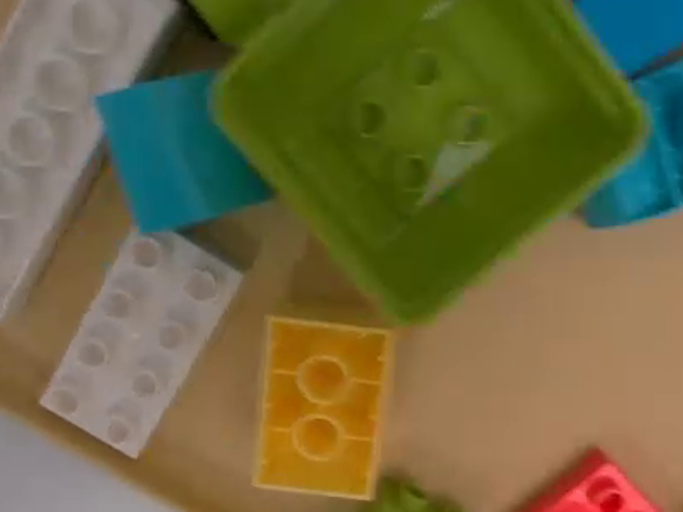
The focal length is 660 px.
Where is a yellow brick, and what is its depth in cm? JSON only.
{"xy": [321, 406], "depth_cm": 17.6}
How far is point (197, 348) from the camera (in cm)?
18.2
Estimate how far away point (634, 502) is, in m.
0.191
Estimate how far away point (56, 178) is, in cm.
17.3
